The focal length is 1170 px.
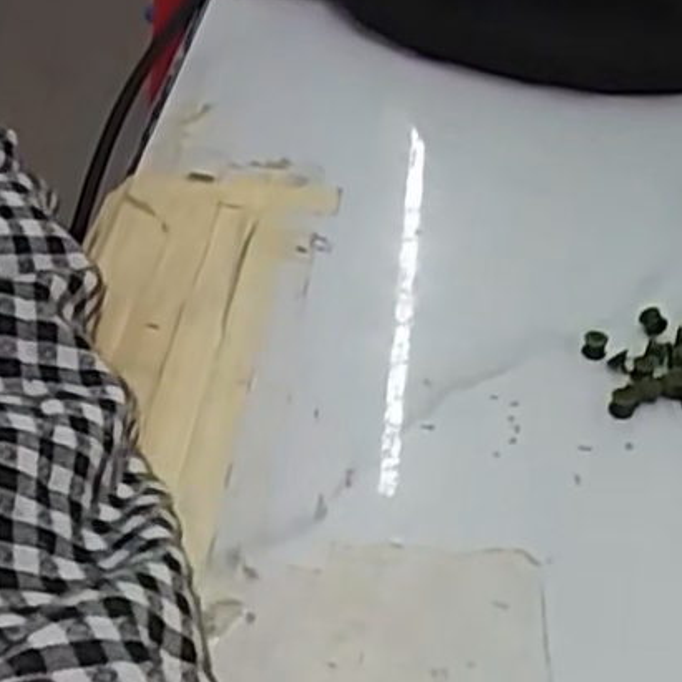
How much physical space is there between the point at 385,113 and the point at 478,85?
42 mm

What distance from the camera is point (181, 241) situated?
15.65 inches

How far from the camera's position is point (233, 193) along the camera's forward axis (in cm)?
41.4

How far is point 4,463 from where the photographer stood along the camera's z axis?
0.22 metres

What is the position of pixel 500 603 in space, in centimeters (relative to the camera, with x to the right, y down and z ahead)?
(4.0, 6.6, 29.4)

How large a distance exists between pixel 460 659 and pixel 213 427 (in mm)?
99

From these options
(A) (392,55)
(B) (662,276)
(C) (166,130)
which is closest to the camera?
(B) (662,276)

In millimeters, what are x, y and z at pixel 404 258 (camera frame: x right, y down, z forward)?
(21, -28, 393)

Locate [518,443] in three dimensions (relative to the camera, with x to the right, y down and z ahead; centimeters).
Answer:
(5.1, 2.9, 33.2)

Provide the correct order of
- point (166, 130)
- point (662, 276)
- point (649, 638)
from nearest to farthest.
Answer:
point (649, 638) → point (662, 276) → point (166, 130)

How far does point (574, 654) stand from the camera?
28.3 centimetres

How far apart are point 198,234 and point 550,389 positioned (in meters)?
0.13

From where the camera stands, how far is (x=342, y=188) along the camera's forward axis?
421mm

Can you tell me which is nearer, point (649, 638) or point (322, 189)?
point (649, 638)

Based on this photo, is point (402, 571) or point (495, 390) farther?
point (495, 390)

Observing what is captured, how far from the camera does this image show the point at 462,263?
0.40 meters

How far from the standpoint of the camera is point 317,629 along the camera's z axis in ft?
0.93

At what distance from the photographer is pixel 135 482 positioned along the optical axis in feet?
0.88

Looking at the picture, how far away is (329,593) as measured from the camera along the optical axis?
294 millimetres

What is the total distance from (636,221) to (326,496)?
0.549 ft

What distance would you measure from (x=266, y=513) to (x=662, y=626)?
0.347ft

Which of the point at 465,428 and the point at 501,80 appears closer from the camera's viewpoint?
the point at 465,428

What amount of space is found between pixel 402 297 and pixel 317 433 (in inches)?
2.50
